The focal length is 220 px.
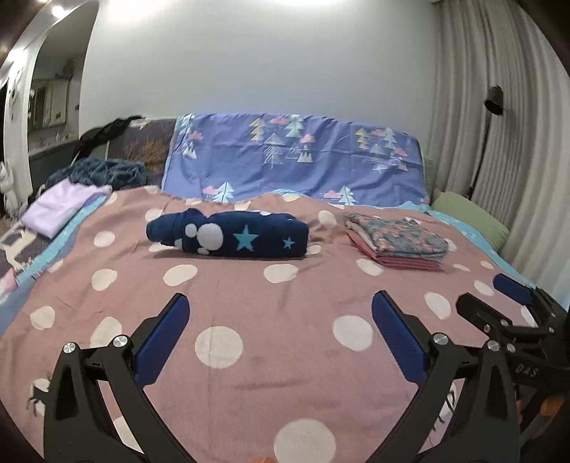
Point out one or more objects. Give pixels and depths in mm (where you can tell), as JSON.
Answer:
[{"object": "crumpled blue blanket", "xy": [106, 173], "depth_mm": 805}, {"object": "pale lilac cloth", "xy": [60, 210]}, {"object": "navy star-print garment", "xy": [227, 237], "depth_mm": 477}]

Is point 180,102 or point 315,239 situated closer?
point 315,239

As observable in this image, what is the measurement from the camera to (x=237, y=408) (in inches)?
7.52

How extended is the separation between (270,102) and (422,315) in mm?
1263

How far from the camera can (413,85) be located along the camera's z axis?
1.139m

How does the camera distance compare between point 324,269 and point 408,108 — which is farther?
point 408,108

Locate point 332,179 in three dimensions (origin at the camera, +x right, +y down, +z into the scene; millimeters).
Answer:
(262, -269, 1114)

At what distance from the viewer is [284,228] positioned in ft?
1.641

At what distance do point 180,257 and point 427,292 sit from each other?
1.828 feet

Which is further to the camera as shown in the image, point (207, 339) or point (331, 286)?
point (331, 286)

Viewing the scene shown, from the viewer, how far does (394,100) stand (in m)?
1.189

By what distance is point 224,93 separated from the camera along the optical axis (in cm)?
108.5

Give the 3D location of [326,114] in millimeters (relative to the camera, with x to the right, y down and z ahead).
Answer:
(265, -707, 1181)

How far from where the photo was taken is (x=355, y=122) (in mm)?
1144

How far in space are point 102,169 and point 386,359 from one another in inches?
51.36

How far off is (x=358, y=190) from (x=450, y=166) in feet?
2.836

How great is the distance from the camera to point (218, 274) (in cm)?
40.8

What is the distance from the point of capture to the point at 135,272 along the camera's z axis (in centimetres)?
39.4
